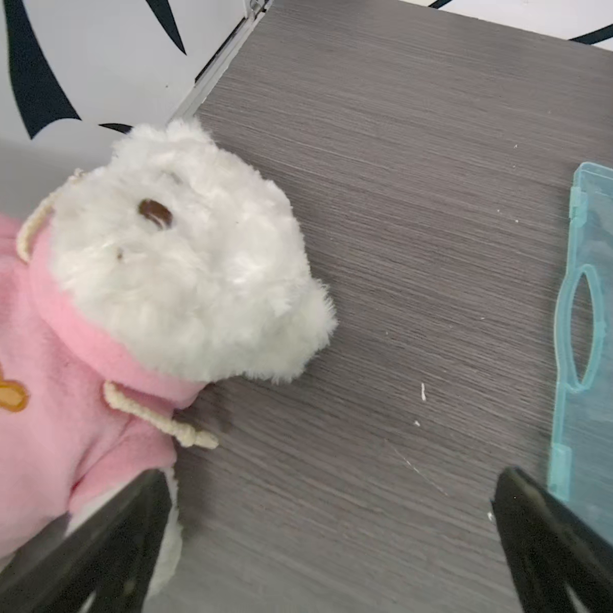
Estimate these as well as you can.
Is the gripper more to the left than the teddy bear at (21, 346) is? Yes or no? no
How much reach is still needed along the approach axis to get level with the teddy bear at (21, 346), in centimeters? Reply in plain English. The remaining forward travel before the fingers are even with the teddy bear at (21, 346) is 4.2 cm.
